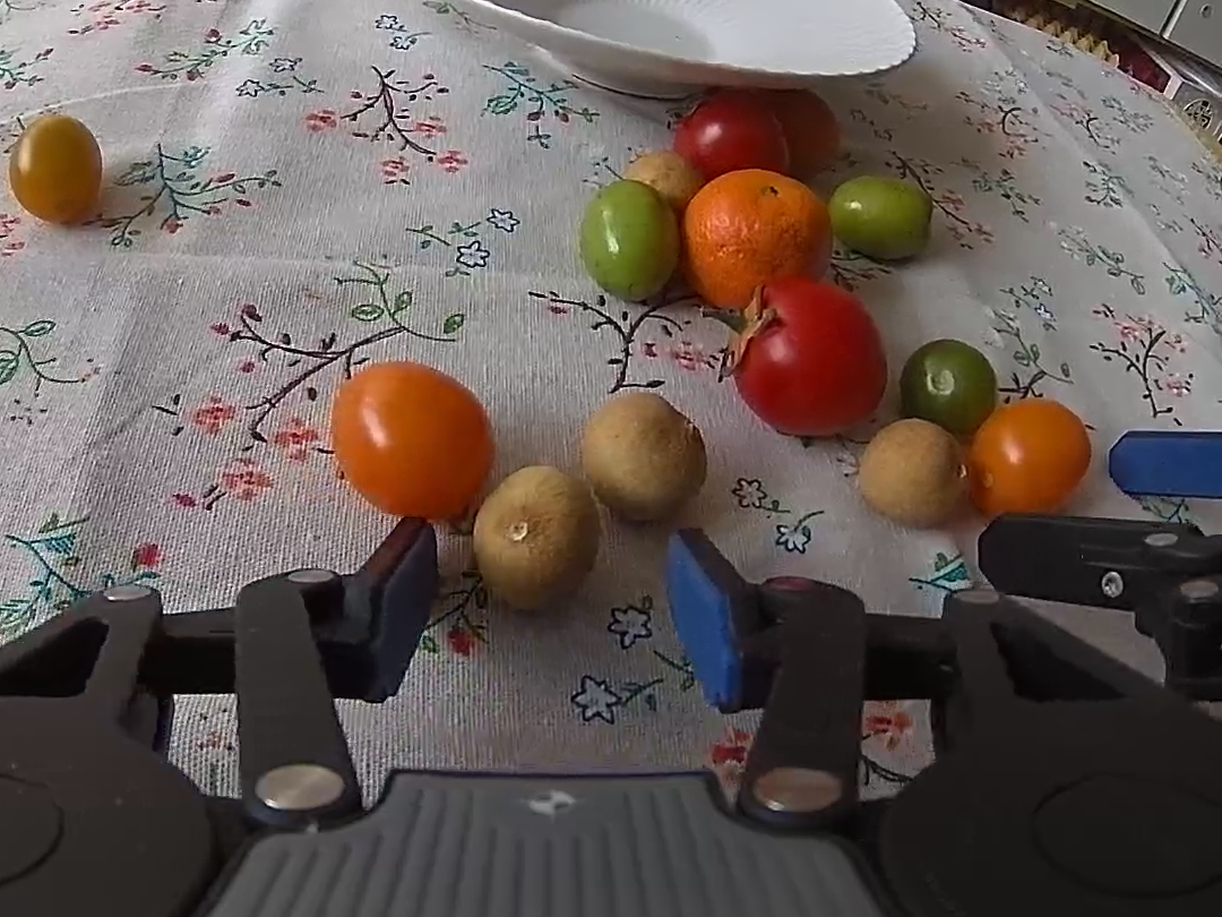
[request] From this photo, how wide is the green tomato located at (629, 225)? Use a full sentence.
[reply] A grasp on the green tomato located at (629, 225) requires a jaw opening of about 2.6 centimeters.
[request] distance from the red tomato located at (811, 374) to the orange cherry tomato located at (409, 435)? Use a full sentence.
[reply] The vector from the red tomato located at (811, 374) to the orange cherry tomato located at (409, 435) has a length of 9.2 centimeters.
[request] Would you say the orange cherry tomato located at (409, 435) or the red tomato located at (811, 374) is farther from the camera? Use a full sentence.
[reply] Of the orange cherry tomato located at (409, 435) and the red tomato located at (811, 374), the one farther from the camera is the red tomato.
